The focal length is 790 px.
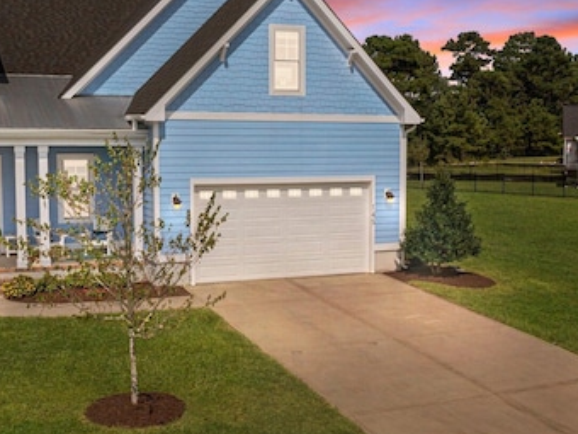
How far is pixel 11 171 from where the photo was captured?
20.1 meters

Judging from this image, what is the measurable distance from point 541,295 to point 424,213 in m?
3.52

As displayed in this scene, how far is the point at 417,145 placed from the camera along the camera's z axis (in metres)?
54.4

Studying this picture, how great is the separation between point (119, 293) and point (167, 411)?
5.33 feet

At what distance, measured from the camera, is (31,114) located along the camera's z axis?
19.7 metres

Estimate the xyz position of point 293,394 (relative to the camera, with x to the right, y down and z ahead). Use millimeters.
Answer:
(62, 2449, 10930)

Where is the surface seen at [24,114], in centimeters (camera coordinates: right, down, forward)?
(-650, -251, 1968)

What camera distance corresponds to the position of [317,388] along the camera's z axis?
1126 centimetres

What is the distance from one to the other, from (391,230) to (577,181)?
37.4 m

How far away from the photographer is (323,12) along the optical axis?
19006 millimetres

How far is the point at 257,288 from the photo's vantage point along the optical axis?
18.3 meters

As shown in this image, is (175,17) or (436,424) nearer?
(436,424)

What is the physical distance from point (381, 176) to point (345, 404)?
10.4 m

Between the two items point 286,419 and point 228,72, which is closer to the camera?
point 286,419

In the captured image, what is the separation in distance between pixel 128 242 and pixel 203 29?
12.4 meters

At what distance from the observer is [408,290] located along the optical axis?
59.8ft

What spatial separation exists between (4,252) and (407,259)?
33.4 feet

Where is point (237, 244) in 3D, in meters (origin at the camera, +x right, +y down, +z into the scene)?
(-1.24, 0.65, 19.05)

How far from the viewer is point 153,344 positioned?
13.2 metres

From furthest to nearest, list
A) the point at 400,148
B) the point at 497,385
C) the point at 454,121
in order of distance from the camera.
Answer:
the point at 454,121, the point at 400,148, the point at 497,385

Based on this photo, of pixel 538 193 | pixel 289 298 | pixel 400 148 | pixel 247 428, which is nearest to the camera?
pixel 247 428

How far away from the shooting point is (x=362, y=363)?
12.6 metres
